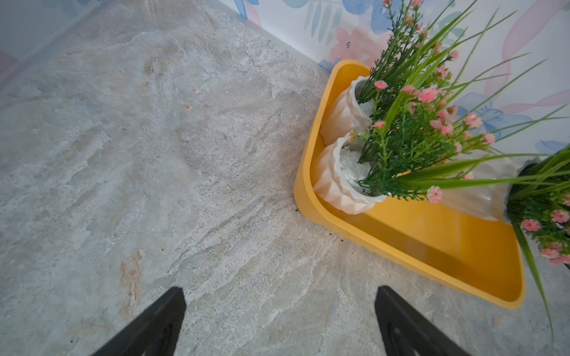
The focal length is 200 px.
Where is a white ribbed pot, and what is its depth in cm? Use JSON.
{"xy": [333, 188], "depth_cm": 22.5}
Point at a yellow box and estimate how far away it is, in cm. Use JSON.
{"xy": [462, 250], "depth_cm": 34.2}
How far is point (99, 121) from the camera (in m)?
0.230
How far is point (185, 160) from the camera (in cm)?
24.6
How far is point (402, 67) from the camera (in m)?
0.232
